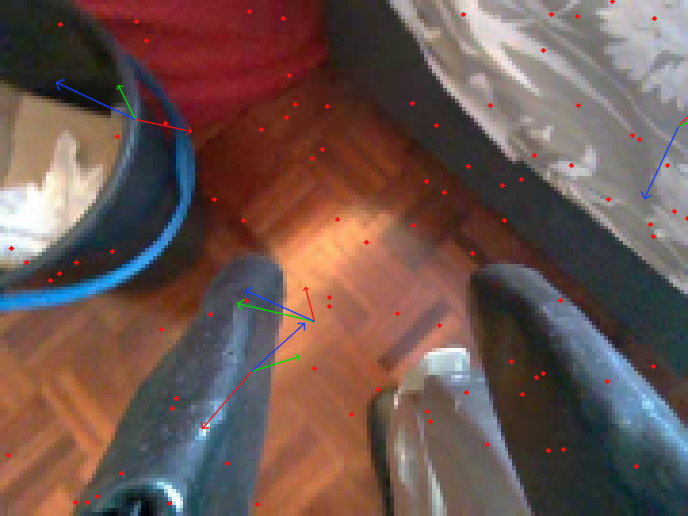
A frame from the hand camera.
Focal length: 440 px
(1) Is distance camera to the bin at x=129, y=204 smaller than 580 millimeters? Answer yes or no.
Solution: yes
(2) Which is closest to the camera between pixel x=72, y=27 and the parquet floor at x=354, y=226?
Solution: pixel x=72, y=27
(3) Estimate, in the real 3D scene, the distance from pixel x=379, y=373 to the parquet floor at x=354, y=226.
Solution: ~214 millimeters
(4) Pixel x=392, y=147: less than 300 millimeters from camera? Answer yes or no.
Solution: no
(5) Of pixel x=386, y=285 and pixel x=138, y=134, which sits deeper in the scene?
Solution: pixel x=386, y=285
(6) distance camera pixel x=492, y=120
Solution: ~446 millimeters
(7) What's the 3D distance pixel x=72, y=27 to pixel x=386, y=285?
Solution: ~467 millimeters
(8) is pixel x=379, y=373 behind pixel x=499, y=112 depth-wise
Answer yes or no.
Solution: yes
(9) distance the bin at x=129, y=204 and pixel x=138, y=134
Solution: ~60 millimeters
